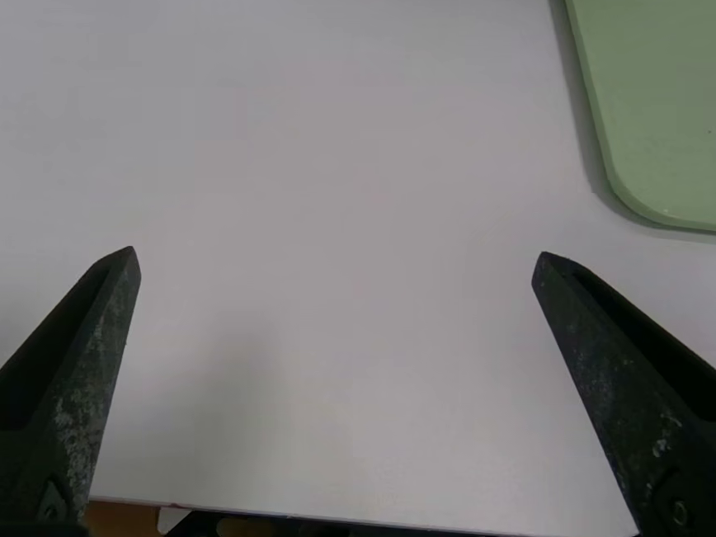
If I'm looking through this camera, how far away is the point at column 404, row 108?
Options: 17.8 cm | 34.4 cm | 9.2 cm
34.4 cm
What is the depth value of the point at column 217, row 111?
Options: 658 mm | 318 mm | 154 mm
318 mm
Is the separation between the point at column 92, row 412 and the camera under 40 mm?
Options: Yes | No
No
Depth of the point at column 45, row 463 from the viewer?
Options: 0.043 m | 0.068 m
0.068 m
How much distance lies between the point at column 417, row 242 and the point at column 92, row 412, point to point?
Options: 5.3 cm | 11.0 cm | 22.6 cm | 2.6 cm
22.6 cm
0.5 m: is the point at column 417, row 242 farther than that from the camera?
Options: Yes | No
No
